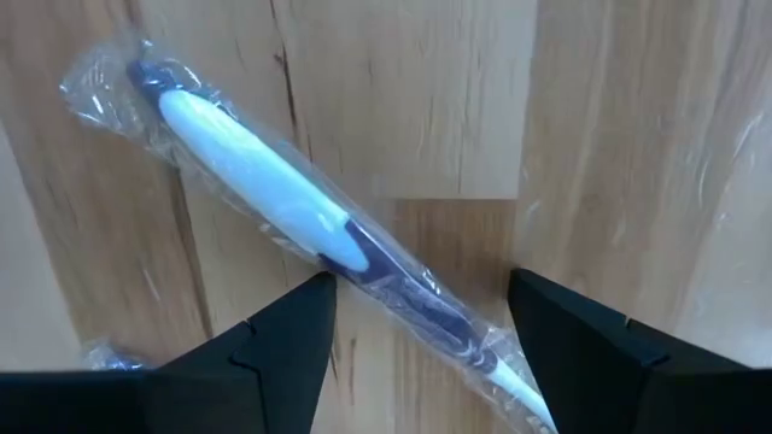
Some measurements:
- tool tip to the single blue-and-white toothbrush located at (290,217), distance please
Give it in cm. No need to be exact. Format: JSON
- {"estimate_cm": 4}
